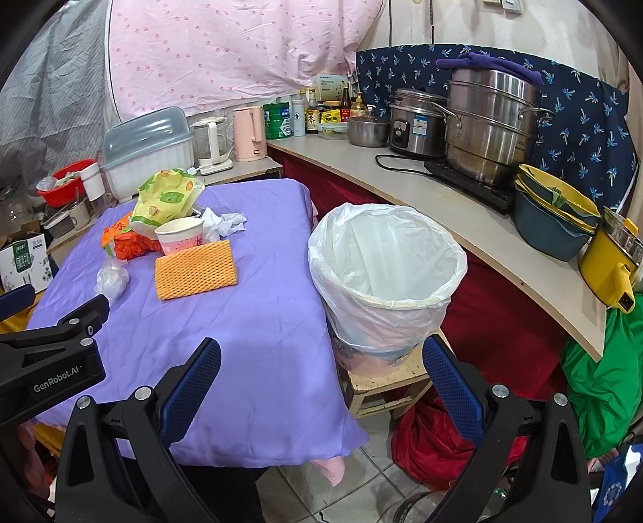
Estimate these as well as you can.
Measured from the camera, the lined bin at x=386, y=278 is 56.0 cm away.
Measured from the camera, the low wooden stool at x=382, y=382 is 48.6 cm away.
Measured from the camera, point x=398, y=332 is 34.7 cm away.
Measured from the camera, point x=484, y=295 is 46.5 cm away.
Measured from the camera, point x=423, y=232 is 46.5 cm away.
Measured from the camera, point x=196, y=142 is 84.5 cm away.
